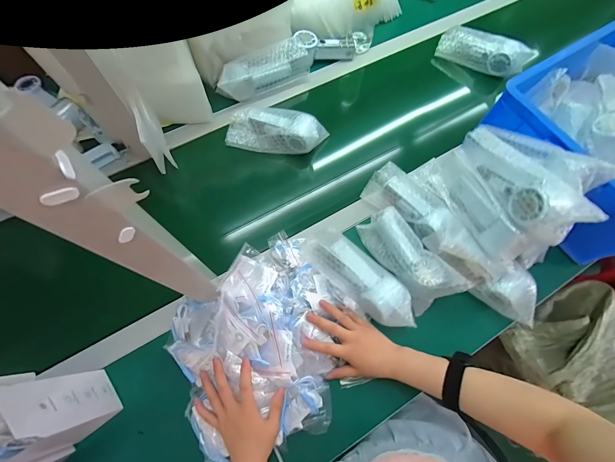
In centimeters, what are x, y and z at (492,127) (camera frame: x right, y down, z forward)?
(34.4, -19.2, 54.6)

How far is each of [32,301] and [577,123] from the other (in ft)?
4.035

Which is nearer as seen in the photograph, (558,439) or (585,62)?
(558,439)

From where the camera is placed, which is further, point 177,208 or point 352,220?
point 177,208

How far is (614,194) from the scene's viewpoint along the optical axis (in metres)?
0.445

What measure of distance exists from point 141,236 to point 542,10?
1768 millimetres

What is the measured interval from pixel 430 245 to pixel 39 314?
37.62 inches

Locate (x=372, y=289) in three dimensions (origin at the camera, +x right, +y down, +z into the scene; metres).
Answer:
(0.103, 0.091, 0.462)

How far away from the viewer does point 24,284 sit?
27.92 inches

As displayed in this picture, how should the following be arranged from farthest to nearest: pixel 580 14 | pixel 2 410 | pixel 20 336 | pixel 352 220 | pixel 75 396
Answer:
pixel 580 14
pixel 20 336
pixel 352 220
pixel 75 396
pixel 2 410

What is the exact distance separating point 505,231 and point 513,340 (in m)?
0.520

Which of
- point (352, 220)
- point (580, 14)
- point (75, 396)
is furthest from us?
point (580, 14)

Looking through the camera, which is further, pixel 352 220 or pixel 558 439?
pixel 352 220

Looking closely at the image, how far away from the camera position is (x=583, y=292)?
33.83 inches

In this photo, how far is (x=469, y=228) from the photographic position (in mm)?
498

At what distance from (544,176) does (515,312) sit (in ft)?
0.743

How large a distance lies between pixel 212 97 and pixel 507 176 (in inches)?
24.33

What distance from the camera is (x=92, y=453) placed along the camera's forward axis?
18.19 inches

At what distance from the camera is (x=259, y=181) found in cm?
88.7

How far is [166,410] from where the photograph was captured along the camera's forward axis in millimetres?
570

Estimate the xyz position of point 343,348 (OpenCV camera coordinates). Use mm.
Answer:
(56, 183, 456)

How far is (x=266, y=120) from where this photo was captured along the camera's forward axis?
61.4 cm

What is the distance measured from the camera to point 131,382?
543 mm
